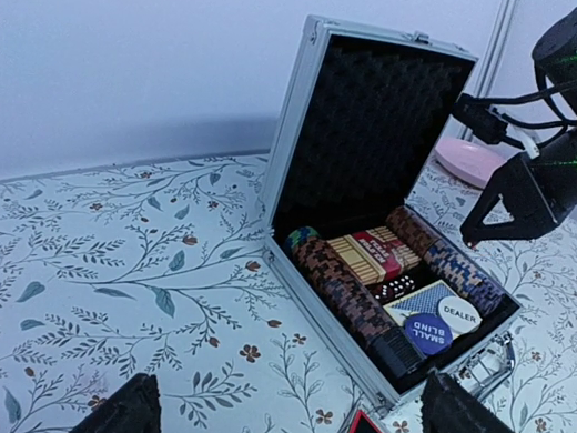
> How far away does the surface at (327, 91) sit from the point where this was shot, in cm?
That's 29.0 cm.
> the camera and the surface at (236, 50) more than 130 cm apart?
No.
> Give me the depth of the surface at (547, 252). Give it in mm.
It's about 503 mm away.
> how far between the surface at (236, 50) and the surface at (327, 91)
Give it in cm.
That's roughly 27.8 cm.
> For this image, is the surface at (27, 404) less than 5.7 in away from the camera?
No.
